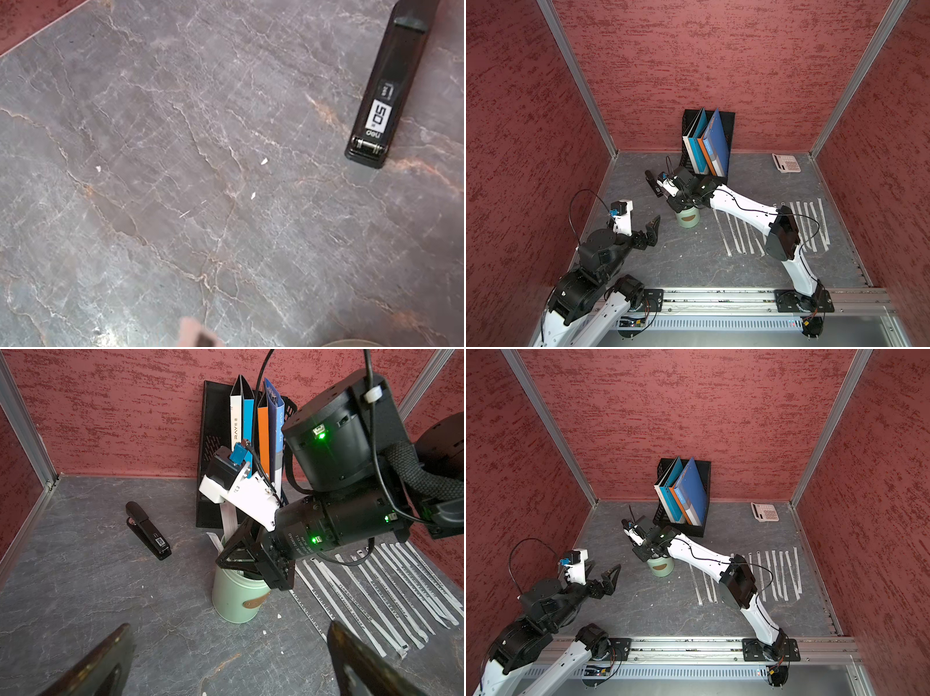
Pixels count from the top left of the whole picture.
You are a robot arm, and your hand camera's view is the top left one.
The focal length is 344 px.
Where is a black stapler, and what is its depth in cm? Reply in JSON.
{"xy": [400, 58], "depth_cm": 24.5}
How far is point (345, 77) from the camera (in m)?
0.296
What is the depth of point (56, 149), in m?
0.304
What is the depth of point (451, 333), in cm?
24.4
